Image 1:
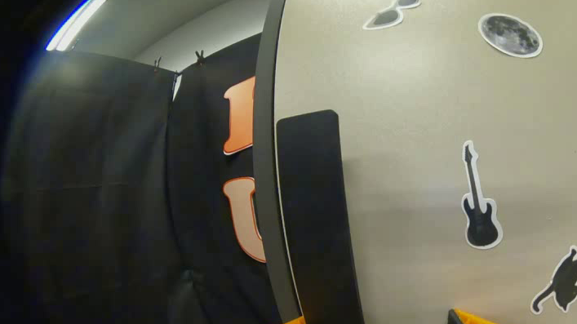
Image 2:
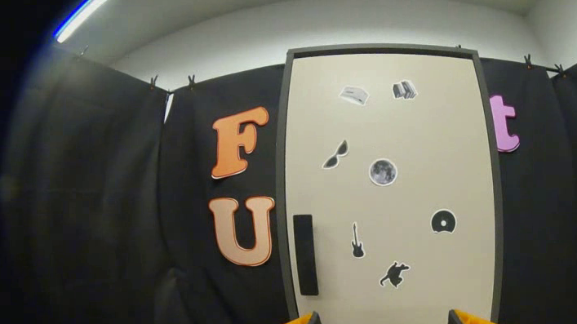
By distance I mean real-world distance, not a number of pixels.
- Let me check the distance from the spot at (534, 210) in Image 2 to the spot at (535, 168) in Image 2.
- 189 millimetres
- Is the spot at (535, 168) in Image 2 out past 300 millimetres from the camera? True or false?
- true
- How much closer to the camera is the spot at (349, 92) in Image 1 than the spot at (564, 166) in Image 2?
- 457 millimetres
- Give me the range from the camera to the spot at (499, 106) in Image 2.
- 776 millimetres
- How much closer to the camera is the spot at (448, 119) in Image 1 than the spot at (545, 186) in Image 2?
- 514 millimetres
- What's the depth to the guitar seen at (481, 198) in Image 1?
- 115 millimetres
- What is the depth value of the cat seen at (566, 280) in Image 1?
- 77 millimetres
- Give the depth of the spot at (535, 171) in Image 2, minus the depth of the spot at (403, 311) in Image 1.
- 552 millimetres
